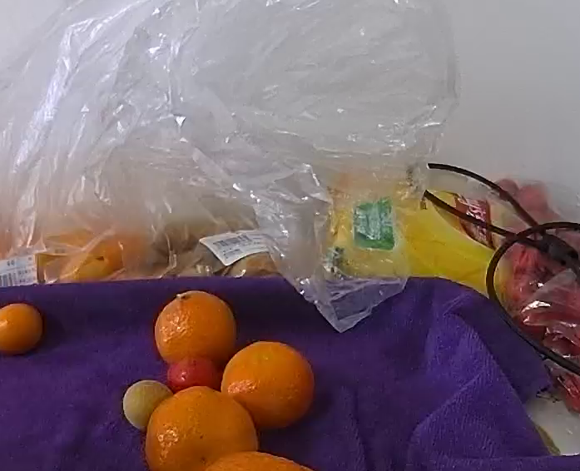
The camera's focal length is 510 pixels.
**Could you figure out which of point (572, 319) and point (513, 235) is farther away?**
Point (513, 235).

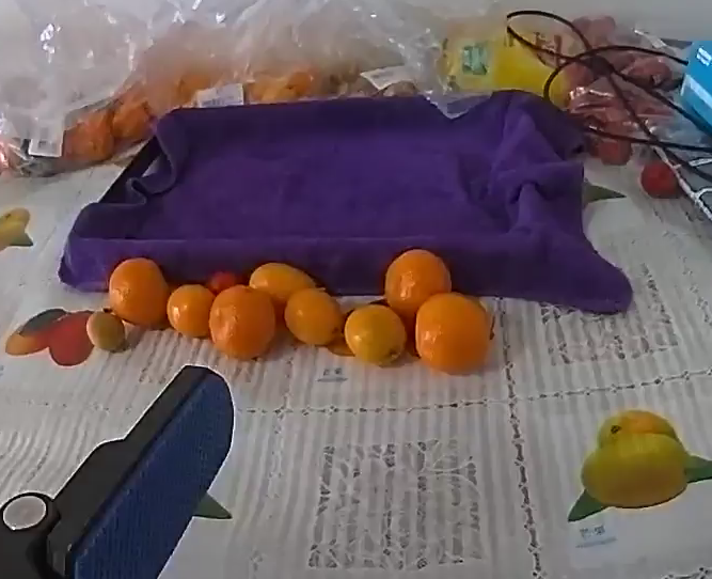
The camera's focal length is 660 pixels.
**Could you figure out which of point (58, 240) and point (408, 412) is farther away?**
Point (58, 240).

